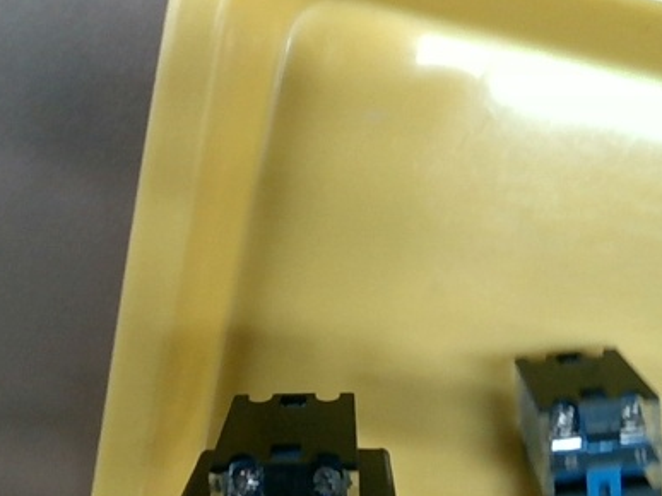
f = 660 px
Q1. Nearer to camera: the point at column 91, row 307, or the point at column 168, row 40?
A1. the point at column 168, row 40

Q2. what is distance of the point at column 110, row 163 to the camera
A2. 19.1 centimetres

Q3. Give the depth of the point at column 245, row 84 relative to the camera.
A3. 16.8 centimetres

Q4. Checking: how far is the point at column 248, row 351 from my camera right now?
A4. 19.9 centimetres

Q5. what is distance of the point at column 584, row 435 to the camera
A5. 16.2 centimetres

